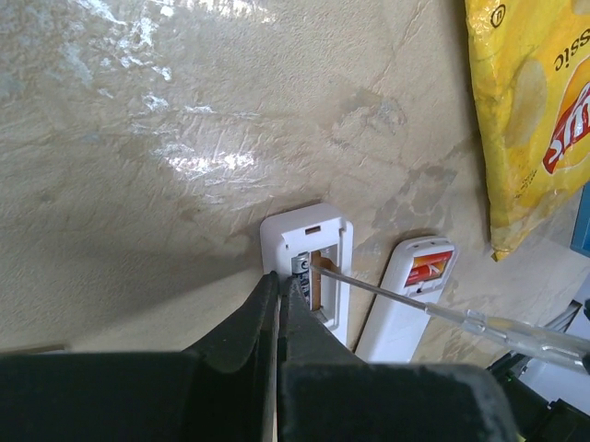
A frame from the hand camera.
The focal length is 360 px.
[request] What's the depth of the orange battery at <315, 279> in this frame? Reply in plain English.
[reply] Its depth is about 6.3 inches.
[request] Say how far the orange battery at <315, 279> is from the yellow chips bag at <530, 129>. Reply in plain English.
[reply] Straight line: 6.3 inches.
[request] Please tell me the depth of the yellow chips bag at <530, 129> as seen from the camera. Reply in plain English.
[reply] Its depth is about 8.3 inches.
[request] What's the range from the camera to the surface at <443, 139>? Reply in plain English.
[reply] Somewhere near 7.8 inches.
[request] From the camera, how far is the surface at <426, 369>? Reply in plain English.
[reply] The surface at <426, 369> sits about 1.3 inches away.
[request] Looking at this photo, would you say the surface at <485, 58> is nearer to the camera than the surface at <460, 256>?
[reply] yes
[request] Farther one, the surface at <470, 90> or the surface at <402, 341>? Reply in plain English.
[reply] The surface at <402, 341> is further.
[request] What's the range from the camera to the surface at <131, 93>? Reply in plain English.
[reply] Its depth is about 4.0 inches.
